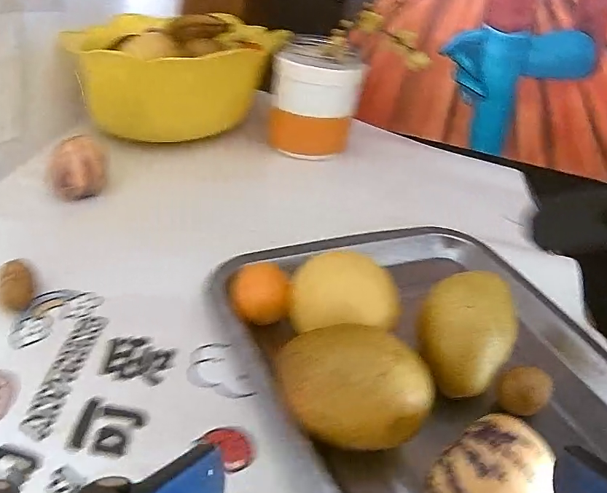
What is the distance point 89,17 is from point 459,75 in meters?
0.548

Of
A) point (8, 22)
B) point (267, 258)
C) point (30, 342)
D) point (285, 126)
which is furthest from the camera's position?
point (285, 126)

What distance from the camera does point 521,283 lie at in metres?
0.337

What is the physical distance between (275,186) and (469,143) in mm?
515

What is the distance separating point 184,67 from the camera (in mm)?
418

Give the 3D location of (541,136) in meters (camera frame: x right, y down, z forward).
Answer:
(0.388, -0.194, 0.830)

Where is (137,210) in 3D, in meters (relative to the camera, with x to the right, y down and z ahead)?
(-0.125, -0.029, 0.395)

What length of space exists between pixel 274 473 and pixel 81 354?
4.82 inches

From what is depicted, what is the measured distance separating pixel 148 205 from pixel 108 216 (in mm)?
33

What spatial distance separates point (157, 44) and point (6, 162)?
0.163 meters

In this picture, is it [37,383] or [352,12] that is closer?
[37,383]

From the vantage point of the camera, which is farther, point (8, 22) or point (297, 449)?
point (8, 22)

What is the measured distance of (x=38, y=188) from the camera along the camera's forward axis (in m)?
0.406

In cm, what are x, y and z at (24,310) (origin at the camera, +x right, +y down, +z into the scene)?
(-16.5, 3.2, 28.6)

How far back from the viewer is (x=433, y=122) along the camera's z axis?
84.3 cm

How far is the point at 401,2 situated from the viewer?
74.6 centimetres

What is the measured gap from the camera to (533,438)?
188 millimetres

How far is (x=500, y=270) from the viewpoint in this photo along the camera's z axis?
1.156 ft

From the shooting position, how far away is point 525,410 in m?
0.249

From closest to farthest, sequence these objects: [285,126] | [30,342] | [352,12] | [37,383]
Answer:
[37,383] < [30,342] < [285,126] < [352,12]

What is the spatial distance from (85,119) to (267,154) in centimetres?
20.9

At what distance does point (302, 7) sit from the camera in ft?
2.511

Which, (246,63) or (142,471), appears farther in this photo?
(246,63)
